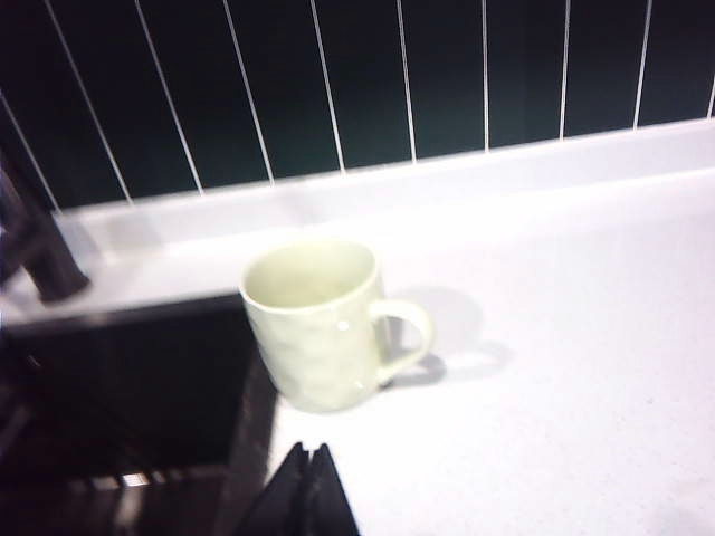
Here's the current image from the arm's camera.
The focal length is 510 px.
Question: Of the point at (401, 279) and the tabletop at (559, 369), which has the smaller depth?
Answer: the tabletop at (559, 369)

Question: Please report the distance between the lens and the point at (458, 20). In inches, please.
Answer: 18.6 inches

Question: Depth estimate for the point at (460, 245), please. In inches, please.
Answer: 19.3 inches

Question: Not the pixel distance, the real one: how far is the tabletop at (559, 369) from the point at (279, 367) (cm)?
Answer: 18.4 centimetres

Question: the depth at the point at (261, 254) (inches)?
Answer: 13.4 inches

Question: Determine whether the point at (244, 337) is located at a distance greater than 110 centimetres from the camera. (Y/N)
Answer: N

